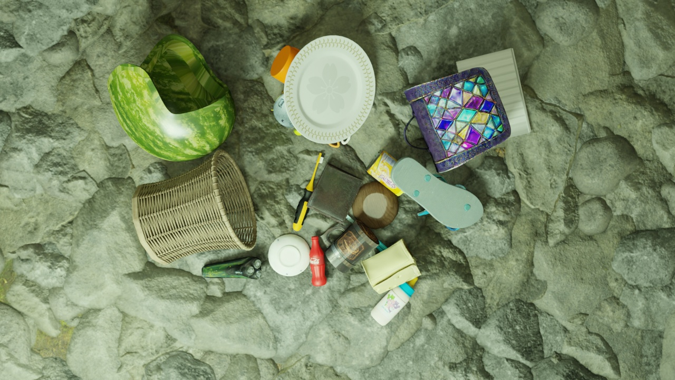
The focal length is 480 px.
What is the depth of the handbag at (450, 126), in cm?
112.1
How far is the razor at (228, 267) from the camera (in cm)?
115.2
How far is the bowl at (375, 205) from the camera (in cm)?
117.4
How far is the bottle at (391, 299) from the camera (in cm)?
118.0
